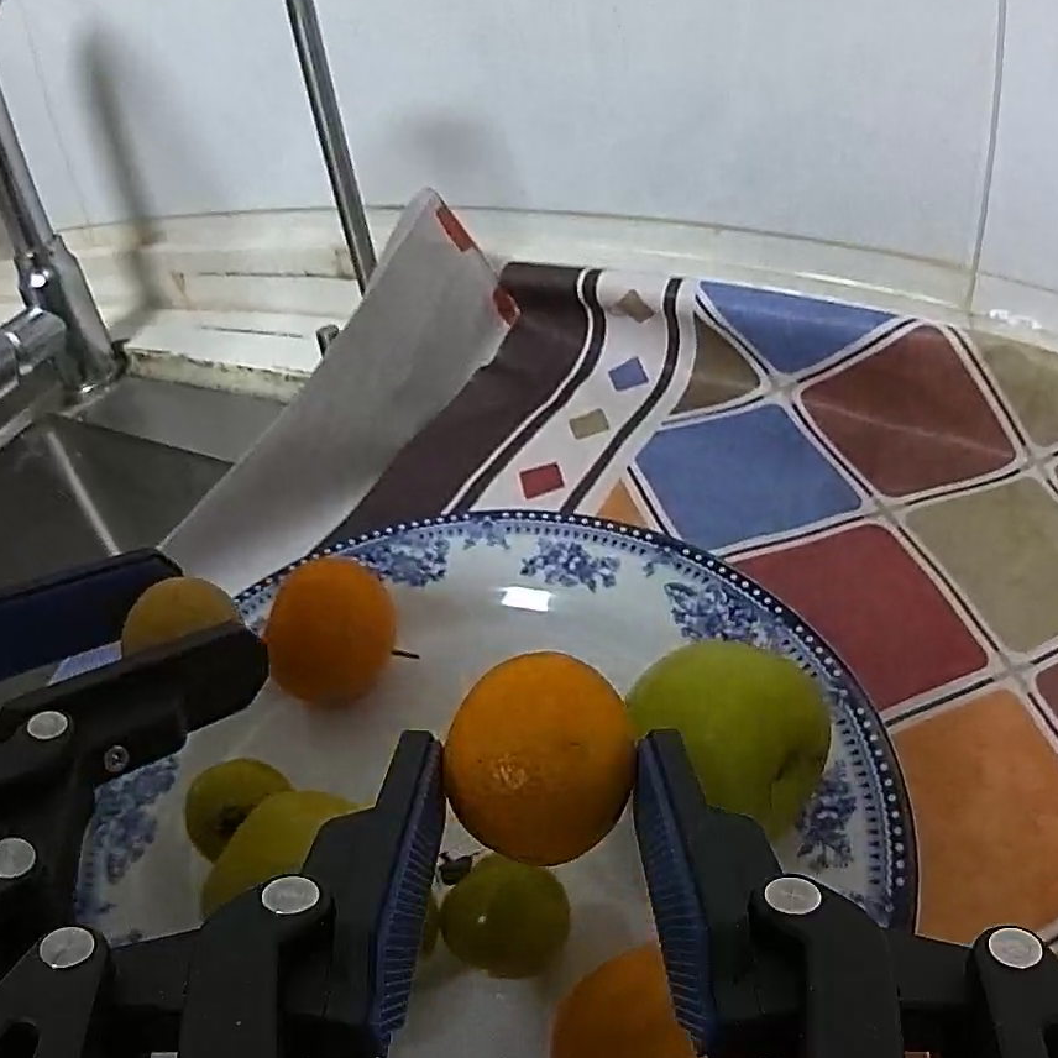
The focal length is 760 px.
Question: Estimate the small orange at <331, 624>'s real width, not how big it looks in the image.
[A] 1.8cm [B] 3.5cm
Answer: [B]

Question: Which is nearest the camera out of the small orange at <331, 624> and the green apple at <750, 719>?
[A] the green apple [B] the small orange
Answer: [A]

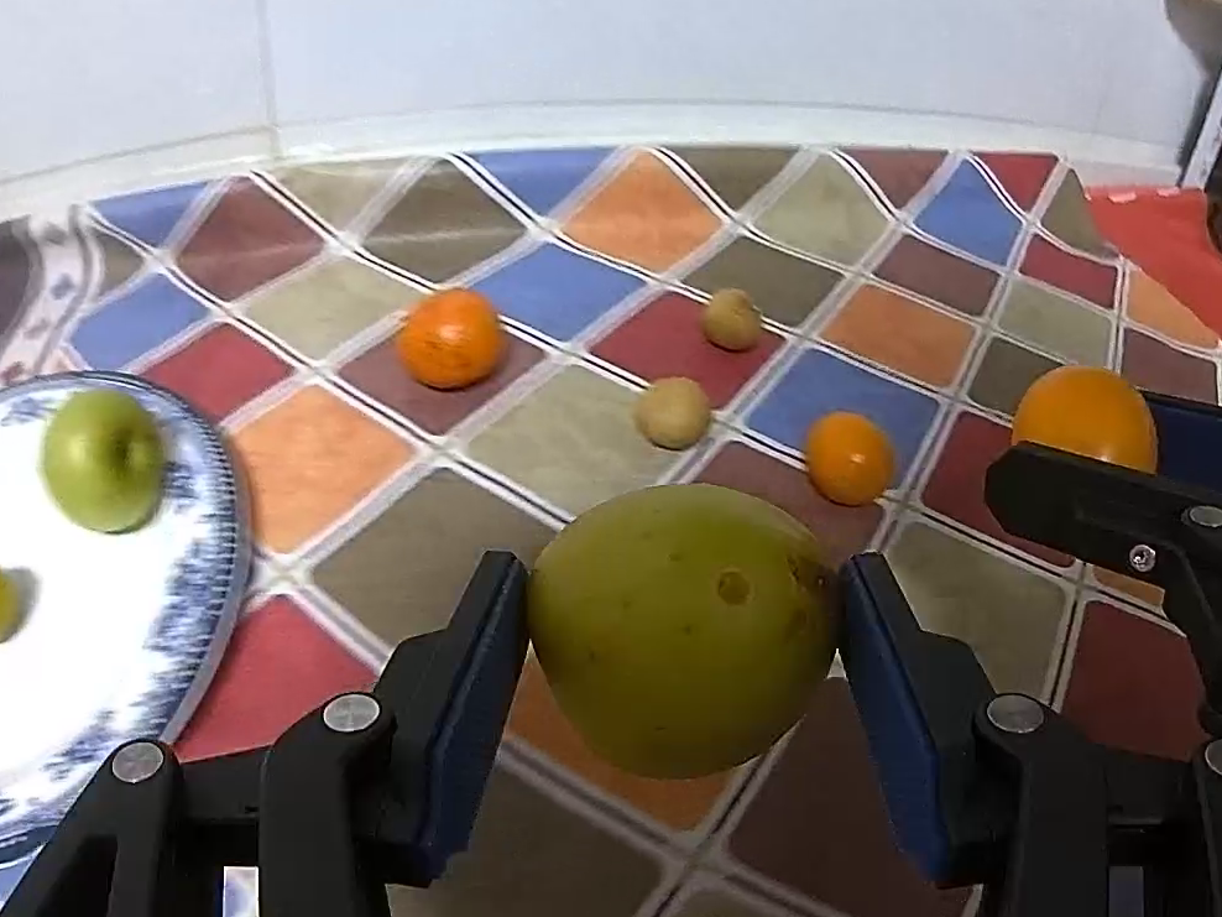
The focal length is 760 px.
Question: Estimate the big yellow-green fruit at <687, 615>'s real width, not how big it looks in the image.
[A] 9.3cm [B] 1.2cm [C] 2.3cm [D] 4.7cm
Answer: [D]

Question: Which is nearest the camera out of the blue-patterned plate and the big yellow-green fruit at <687, 615>?
[A] the big yellow-green fruit [B] the blue-patterned plate
Answer: [A]

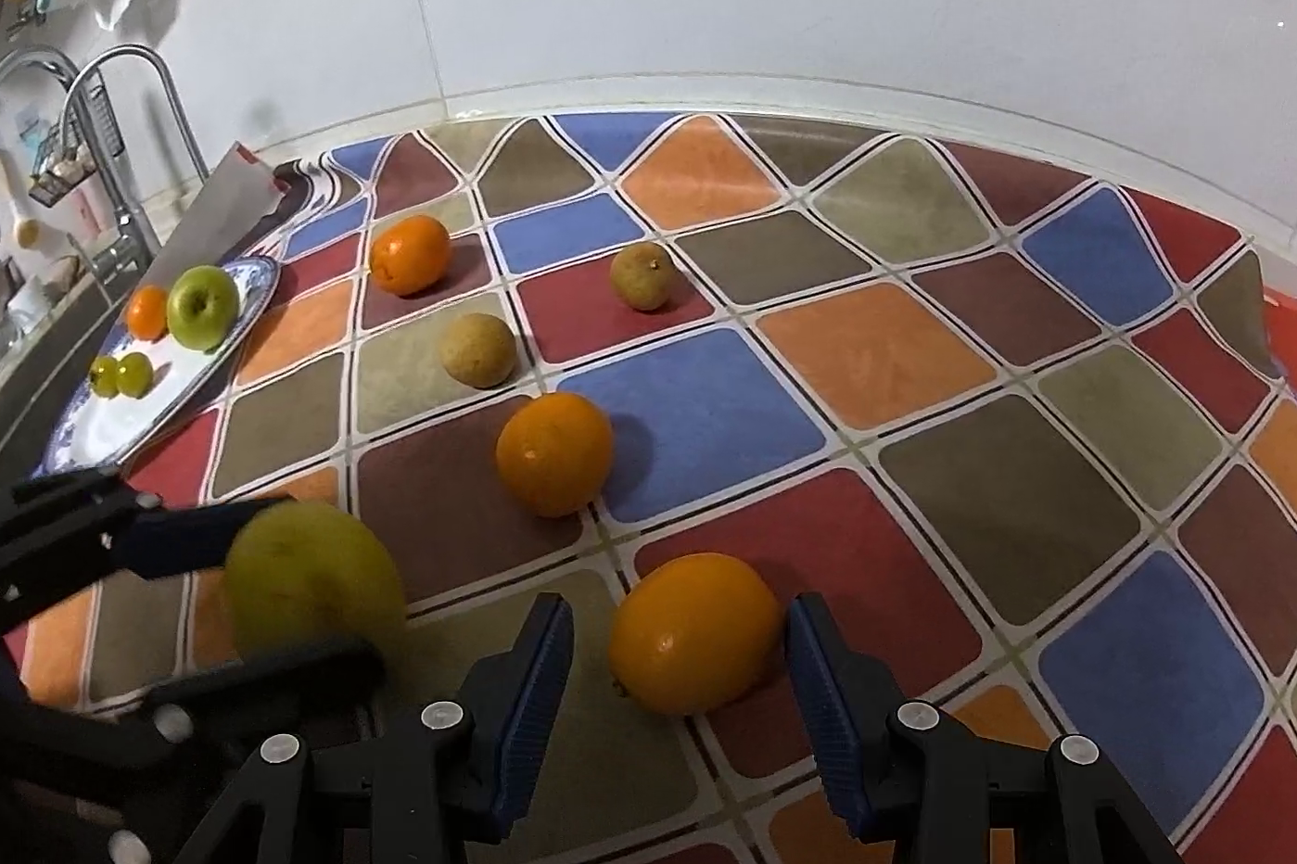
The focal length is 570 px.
Question: Estimate the small orange fruit at <554, 448>'s real width, not how big it looks in the image.
[A] 1.6cm [B] 3.2cm
Answer: [B]

Question: Which is nearest the camera out of the tangerine at <410, 251> and the small orange fruit at <554, 448>?
[A] the small orange fruit [B] the tangerine
Answer: [A]

